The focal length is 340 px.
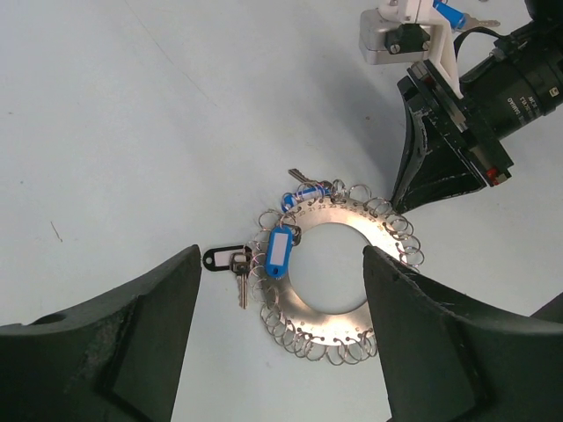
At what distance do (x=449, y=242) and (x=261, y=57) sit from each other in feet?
0.91

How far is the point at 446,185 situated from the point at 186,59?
0.30 metres

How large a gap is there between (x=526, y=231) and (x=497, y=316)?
0.32 metres

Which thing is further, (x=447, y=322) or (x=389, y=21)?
(x=389, y=21)

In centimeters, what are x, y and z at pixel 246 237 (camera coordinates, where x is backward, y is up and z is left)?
(-33.2, -2.3, 3.6)

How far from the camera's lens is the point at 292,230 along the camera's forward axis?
0.33 meters

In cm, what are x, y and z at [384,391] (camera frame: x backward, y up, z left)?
(-30.5, -15.9, -9.0)

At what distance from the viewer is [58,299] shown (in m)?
0.32

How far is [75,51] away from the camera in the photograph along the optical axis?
374mm

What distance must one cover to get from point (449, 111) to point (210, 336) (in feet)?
0.88

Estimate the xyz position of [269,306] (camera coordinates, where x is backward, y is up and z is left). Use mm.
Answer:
(-316, -85, 14)

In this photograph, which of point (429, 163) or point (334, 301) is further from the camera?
point (334, 301)

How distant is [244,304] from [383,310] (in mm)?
213

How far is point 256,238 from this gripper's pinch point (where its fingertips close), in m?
0.18

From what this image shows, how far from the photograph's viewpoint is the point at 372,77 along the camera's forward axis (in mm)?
371

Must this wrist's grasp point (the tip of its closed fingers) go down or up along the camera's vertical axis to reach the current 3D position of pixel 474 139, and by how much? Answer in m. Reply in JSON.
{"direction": "up", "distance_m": 0.071}

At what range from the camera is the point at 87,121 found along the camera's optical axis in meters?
0.36

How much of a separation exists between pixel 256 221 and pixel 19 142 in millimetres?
258

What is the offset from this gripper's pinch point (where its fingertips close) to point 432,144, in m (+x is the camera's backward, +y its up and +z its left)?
(-0.114, 0.071, -0.116)

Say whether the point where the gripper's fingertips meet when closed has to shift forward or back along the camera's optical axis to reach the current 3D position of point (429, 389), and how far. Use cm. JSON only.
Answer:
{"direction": "back", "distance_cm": 6.6}

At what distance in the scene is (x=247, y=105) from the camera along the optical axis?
363 mm

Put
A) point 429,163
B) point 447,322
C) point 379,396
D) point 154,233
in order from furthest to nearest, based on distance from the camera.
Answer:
point 154,233 → point 379,396 → point 429,163 → point 447,322

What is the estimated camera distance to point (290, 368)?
1.006ft

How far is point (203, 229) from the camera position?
1.094 ft

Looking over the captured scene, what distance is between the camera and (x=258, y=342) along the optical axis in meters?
0.31

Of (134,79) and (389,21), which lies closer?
(389,21)

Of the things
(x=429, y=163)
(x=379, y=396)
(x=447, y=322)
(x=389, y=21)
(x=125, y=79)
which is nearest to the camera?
(x=447, y=322)
